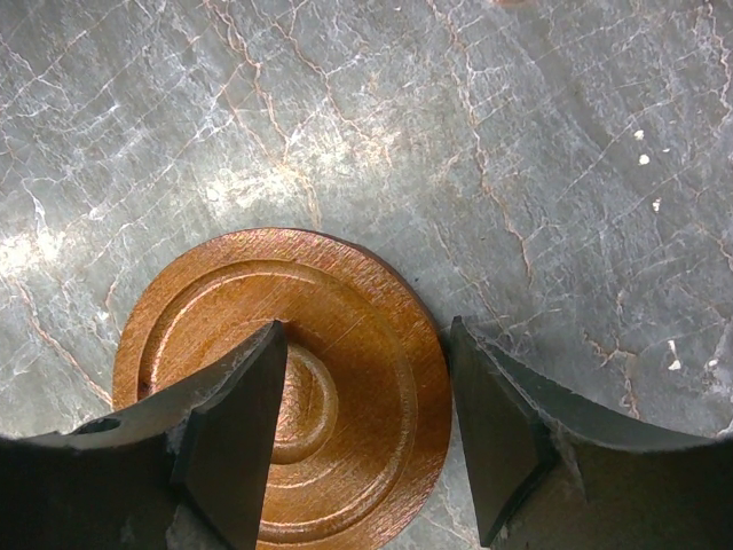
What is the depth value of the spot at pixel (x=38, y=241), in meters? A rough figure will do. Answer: About 0.17 m.
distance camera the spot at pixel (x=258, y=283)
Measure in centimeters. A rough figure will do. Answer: About 16 cm.
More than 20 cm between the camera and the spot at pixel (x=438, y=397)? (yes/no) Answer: No.
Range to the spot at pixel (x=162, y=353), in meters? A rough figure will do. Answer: About 0.16 m.
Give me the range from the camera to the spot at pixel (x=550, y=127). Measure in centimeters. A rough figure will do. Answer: About 14 cm.
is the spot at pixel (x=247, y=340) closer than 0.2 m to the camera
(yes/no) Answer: Yes.
